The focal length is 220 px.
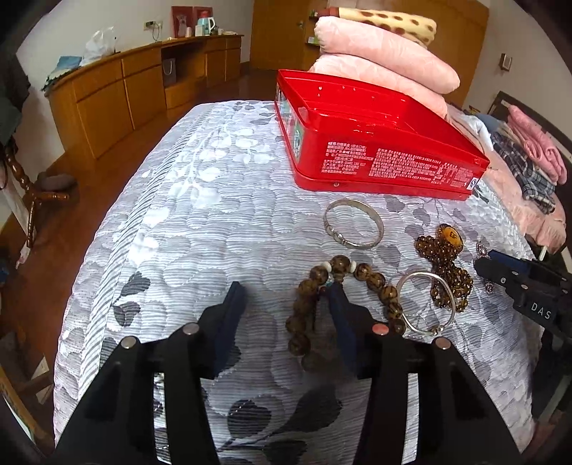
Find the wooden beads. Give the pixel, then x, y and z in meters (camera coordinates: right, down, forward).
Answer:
(319, 290), at (0.019, 0.033, 0.126)

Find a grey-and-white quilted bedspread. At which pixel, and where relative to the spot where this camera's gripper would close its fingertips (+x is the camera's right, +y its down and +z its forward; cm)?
(215, 222), offset (-5.2, -4.4, 2.3)

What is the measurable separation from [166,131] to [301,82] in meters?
1.300

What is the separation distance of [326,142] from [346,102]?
0.822 ft

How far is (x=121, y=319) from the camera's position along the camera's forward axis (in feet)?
0.320

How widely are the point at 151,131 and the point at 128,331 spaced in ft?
5.092

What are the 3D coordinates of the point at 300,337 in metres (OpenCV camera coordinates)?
(0.007, 0.054, 0.108)

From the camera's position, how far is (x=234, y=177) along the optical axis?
7.40 inches

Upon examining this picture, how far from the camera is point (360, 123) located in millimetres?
138

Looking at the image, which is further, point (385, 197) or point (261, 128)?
point (261, 128)

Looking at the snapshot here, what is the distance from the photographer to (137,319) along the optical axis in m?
0.101

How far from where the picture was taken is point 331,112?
1.075 ft

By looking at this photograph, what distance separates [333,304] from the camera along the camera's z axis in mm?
106

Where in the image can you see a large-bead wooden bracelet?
(358, 283)

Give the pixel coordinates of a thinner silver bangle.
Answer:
[427,304]

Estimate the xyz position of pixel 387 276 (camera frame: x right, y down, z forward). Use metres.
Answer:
(0.070, 0.029, 0.141)

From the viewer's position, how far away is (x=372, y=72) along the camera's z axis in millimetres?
662

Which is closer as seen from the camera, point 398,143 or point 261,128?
point 398,143

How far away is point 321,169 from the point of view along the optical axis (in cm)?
16.9

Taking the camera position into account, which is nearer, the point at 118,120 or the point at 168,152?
the point at 168,152

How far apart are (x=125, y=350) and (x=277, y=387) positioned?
0.074m
